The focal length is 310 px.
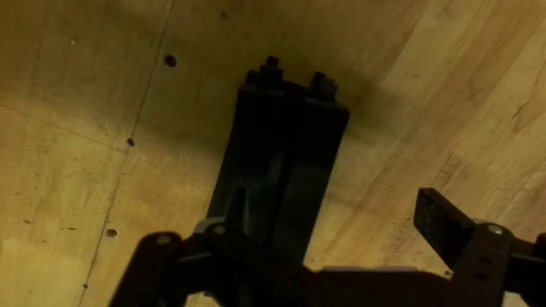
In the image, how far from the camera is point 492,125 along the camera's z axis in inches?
9.42

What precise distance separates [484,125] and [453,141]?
0.081 feet

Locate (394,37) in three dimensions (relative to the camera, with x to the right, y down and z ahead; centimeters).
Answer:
(8.2, -8.1, 21.5)

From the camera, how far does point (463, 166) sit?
25.2 cm

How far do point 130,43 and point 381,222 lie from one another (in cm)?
24.2

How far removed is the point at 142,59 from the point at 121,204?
0.123 metres

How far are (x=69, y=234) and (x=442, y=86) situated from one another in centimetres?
32.7

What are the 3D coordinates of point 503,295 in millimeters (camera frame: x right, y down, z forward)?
(57, 35, 78)

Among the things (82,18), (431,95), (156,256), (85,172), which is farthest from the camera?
(85,172)

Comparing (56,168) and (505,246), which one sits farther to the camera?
(56,168)

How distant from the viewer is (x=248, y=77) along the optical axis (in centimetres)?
21.6

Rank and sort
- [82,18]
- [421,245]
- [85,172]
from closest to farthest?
[82,18], [85,172], [421,245]

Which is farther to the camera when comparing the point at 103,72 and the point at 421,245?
the point at 421,245

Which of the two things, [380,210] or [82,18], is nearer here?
[82,18]

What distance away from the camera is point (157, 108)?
232 mm

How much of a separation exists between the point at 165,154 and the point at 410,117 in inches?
7.50

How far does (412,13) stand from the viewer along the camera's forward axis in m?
0.209

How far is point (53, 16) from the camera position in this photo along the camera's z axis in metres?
0.206

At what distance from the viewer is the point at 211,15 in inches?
8.16

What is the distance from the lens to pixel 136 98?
22.8cm

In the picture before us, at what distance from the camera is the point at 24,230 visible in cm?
27.2

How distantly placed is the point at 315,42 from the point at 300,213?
12.3 centimetres

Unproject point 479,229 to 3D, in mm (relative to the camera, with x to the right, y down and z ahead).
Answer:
(77, 28, 118)
